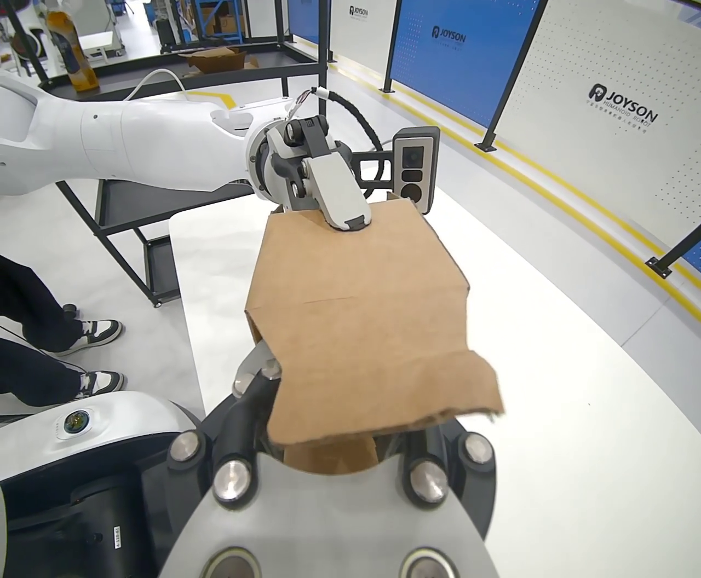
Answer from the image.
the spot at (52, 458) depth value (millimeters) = 442
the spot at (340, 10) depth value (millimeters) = 2809
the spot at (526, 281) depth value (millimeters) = 465
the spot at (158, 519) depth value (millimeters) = 474
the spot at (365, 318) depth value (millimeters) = 93
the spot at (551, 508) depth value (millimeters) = 273
